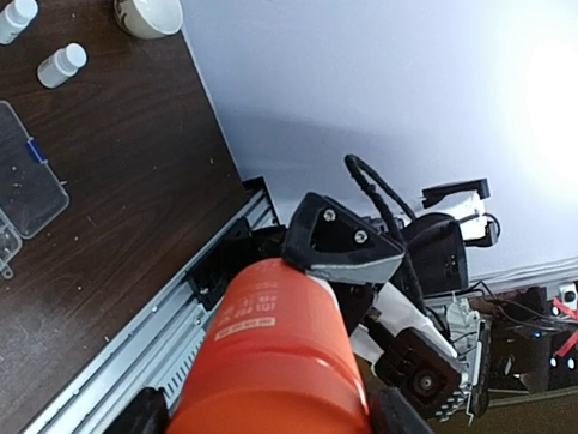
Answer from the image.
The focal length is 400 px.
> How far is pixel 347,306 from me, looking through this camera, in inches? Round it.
Close to 9 inches.
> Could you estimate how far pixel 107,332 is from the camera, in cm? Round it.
Around 42 centimeters.
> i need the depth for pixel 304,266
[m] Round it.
0.16 meters.
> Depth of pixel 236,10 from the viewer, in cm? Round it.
It's 68 centimeters away.
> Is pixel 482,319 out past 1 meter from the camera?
No.
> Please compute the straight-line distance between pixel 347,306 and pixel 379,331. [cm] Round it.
I get 3 centimeters.
